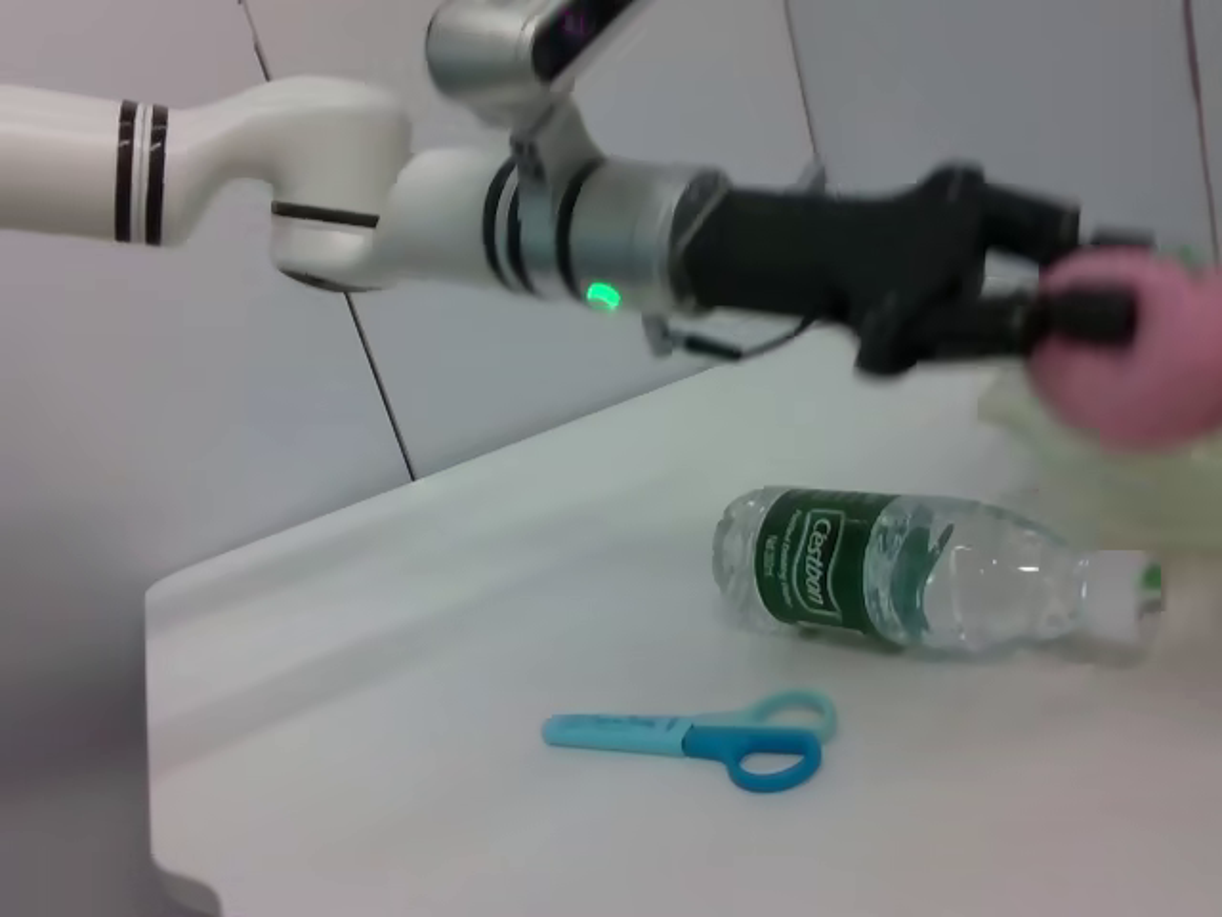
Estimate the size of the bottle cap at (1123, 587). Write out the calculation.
Real size ≈ 3.4 cm
Edge pixels: (1123, 553), (1123, 644)
Size in the image = 644 − 553 = 91 px
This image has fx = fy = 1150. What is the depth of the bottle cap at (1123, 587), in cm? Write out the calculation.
Depth = focal length × real size ÷ size in the image = 1150 × 3.4 ÷ 91 = 43.0 cm
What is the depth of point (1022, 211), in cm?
40.3
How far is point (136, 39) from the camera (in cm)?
78.4
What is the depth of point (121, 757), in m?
0.876
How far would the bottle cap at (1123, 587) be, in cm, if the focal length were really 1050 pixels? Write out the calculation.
Depth = focal length × real size ÷ size in the image = 1050 × 3.4 ÷ 91 = 39.2 cm
